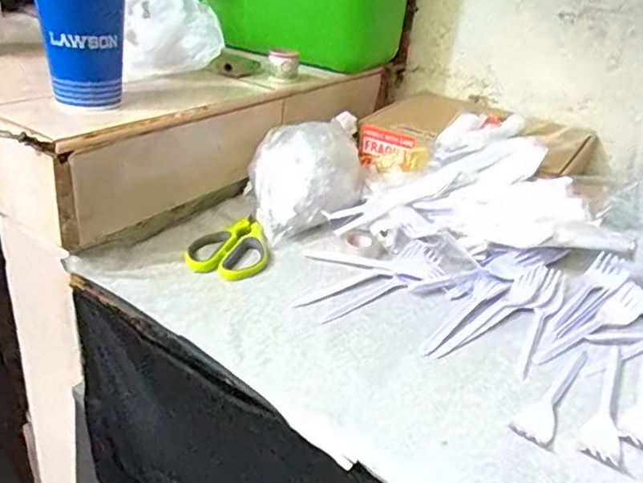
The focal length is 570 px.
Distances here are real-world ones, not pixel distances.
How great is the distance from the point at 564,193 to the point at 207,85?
41.0 centimetres

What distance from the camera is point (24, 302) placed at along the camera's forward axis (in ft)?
2.122

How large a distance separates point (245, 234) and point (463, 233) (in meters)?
0.227

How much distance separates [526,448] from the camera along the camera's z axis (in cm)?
39.4

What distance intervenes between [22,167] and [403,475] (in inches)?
17.17

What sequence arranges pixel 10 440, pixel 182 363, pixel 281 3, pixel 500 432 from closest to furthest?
pixel 500 432 < pixel 182 363 < pixel 281 3 < pixel 10 440

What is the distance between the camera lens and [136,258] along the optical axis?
0.560 m

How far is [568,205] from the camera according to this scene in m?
0.585

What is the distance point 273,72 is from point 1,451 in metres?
0.907

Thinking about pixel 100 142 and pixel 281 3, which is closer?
pixel 100 142

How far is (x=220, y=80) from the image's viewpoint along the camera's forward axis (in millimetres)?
676

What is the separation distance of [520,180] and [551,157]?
5.0cm

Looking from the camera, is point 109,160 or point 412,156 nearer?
point 109,160

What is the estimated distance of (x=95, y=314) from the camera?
20.71 inches

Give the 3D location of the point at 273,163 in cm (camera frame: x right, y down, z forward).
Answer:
(-5.1, -8.3, 60.7)

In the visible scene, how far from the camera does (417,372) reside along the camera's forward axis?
454mm

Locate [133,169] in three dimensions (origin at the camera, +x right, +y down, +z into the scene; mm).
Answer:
(-171, -65, 518)

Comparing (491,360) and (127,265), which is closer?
(491,360)

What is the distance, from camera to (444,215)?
0.603 m

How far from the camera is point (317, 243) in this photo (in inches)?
23.40

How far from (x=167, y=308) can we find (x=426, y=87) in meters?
0.573

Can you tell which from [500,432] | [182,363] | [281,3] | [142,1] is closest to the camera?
[500,432]

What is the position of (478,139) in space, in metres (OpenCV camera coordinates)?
(0.186, -0.122, 0.678)
